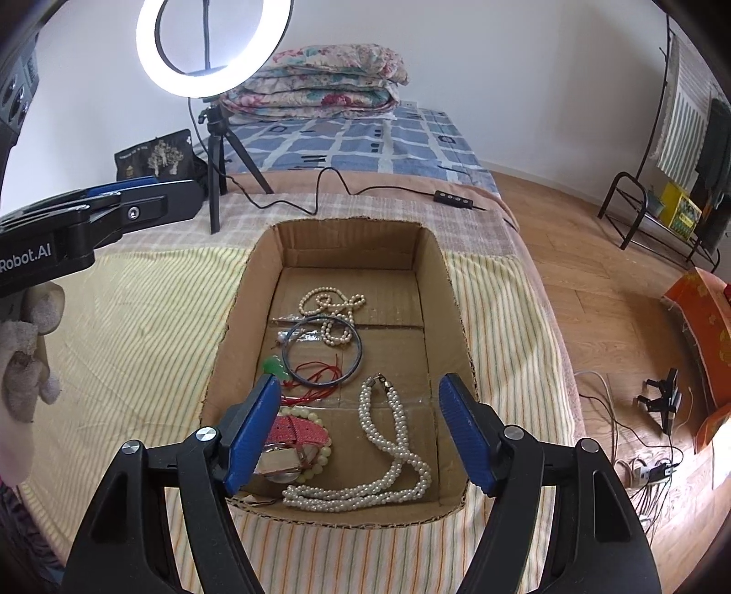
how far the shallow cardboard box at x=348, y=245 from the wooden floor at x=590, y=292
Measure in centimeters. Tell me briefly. Somewhere around 98.6 cm.
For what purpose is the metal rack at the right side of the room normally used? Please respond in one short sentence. It is normally used for hanging clothes and storing items.
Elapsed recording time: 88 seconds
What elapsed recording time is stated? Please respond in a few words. 88 seconds
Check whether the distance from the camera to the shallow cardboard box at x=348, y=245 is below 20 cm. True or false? false
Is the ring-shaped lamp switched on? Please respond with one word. Yes
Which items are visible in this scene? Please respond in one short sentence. The scene contains a cardboard box holding pearl necklaces, a dark bangle, red cord and a beaded bracelet, along with a ring light, folded bedding and a clothes rack.
